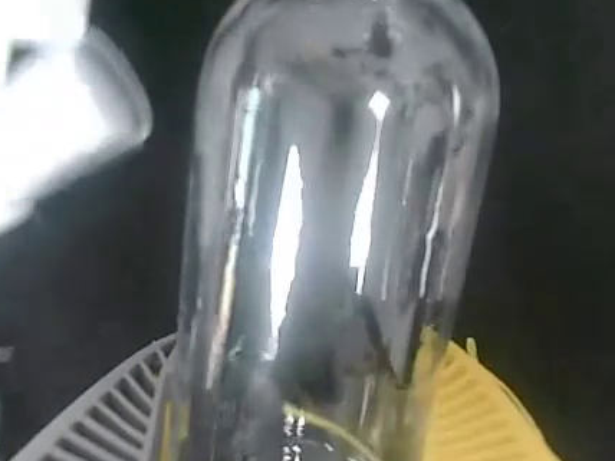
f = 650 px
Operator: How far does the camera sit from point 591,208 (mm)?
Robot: 126
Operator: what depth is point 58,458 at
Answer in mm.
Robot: 117
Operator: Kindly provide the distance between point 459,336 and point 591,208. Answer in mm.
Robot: 35
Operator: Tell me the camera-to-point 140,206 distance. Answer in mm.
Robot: 125
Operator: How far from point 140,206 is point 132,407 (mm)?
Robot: 42
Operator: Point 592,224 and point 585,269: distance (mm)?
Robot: 9
